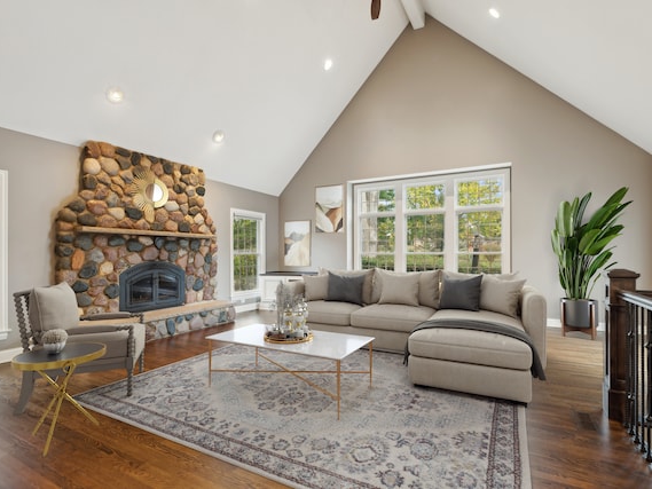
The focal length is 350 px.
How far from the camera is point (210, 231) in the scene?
19.7 ft

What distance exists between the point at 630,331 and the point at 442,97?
4.70 m

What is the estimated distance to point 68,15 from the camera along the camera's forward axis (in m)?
3.32

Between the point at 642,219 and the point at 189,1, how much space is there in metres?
6.19

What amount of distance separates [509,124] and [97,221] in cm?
593

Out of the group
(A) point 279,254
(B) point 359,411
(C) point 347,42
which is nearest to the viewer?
(B) point 359,411

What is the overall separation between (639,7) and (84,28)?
15.9 feet

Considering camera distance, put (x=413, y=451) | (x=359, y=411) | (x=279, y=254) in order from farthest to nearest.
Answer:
1. (x=279, y=254)
2. (x=359, y=411)
3. (x=413, y=451)

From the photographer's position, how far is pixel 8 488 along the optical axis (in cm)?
184

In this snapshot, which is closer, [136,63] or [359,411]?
[359,411]

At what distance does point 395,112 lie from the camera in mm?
6276

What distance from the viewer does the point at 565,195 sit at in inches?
198

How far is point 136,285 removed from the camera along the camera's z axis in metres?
5.07

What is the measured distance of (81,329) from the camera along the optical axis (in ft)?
10.4

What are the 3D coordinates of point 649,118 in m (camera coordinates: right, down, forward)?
(3.68, -1.43, 3.87)

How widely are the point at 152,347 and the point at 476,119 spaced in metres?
5.69

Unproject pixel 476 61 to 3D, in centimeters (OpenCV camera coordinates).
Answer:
(240, -292, 554)

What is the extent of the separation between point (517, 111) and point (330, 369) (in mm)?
4722

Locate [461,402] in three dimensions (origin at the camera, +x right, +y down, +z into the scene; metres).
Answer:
(1.05, 1.22, 2.70)

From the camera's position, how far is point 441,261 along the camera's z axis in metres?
6.15

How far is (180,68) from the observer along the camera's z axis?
170 inches

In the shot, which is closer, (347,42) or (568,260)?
(568,260)

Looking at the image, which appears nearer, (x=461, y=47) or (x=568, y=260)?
(x=568, y=260)
